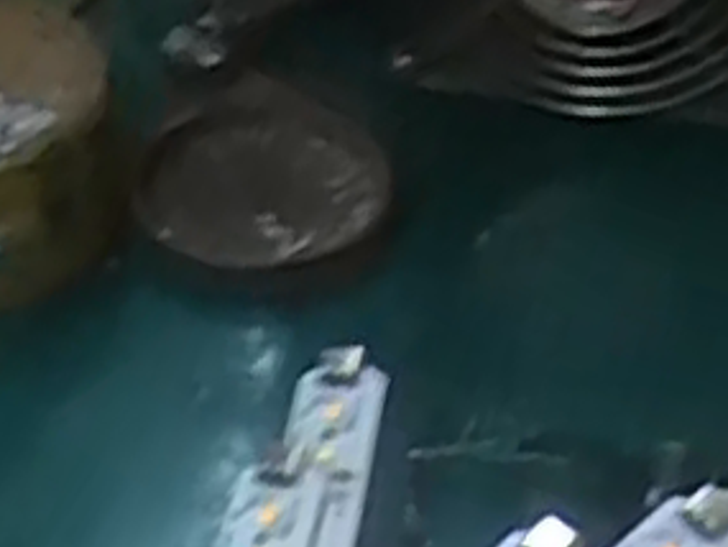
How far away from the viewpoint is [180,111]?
1.343ft

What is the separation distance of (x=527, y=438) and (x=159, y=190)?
0.114 m

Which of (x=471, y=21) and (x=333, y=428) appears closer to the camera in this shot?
(x=333, y=428)

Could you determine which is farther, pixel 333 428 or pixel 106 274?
pixel 106 274

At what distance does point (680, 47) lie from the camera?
40.3cm

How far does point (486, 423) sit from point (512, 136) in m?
0.106

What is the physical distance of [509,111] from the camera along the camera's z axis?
1.395 ft

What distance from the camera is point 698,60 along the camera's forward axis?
407 mm

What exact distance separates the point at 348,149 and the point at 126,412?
101 millimetres

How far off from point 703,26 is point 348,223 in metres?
0.105

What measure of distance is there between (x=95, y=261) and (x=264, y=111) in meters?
0.066

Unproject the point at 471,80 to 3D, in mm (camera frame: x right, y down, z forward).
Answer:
(29, -52, 422)

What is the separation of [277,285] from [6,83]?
10.0 cm

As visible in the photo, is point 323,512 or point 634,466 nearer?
point 323,512

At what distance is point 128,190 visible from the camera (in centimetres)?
38.5

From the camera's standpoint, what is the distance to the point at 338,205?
39.7 centimetres

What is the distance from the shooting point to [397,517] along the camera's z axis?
327mm

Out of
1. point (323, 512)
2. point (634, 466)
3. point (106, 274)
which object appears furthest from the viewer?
point (106, 274)

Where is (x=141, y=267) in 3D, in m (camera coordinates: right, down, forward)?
(-0.054, -0.002, 0.380)

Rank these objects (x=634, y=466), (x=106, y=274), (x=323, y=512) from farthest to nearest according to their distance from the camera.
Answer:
(x=106, y=274)
(x=634, y=466)
(x=323, y=512)

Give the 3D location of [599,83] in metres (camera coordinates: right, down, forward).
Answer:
(0.063, -0.051, 0.416)

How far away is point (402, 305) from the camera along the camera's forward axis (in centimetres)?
37.9

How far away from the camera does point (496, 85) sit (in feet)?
1.380
